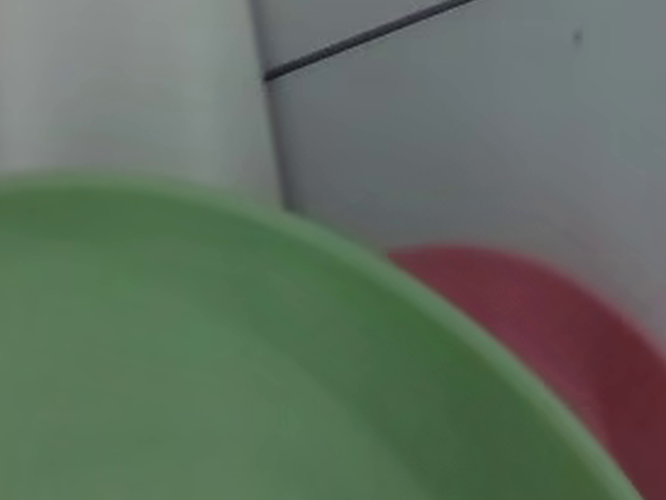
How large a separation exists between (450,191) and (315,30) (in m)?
0.087

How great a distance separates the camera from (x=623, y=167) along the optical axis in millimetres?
452

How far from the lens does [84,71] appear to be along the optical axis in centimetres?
49.5

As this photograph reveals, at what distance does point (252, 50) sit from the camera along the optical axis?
55.4cm

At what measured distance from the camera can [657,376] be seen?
1.295 ft

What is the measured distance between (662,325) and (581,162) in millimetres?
58

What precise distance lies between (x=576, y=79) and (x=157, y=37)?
0.153 meters

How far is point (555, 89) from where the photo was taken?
0.468 meters

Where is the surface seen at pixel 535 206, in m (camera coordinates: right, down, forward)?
(0.066, -0.014, 0.476)

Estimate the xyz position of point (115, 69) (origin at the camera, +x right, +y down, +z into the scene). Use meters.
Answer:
(-0.074, -0.061, 0.505)

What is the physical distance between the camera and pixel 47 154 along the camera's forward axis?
478 mm

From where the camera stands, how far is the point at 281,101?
556mm

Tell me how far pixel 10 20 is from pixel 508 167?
0.167m

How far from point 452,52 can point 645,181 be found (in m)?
0.087

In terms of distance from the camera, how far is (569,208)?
1.530ft

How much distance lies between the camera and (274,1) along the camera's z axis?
1.822ft

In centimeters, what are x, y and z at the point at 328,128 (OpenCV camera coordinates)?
(-0.2, -4.5, 54.0)
